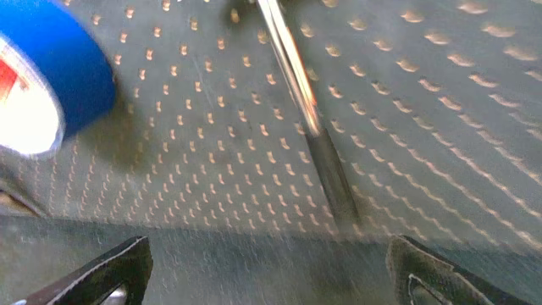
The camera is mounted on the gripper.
- alignment offset from the gripper's centerline to the blue tape roll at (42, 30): Left: 13.5 cm, then up: 6.2 cm
- remaining stroke from the jaw tips to the blue tape roll: 10.1 cm
- the hammer lateral offset from the fingertips: Right: 3.7 cm
- the hammer z-depth: 20.0 cm
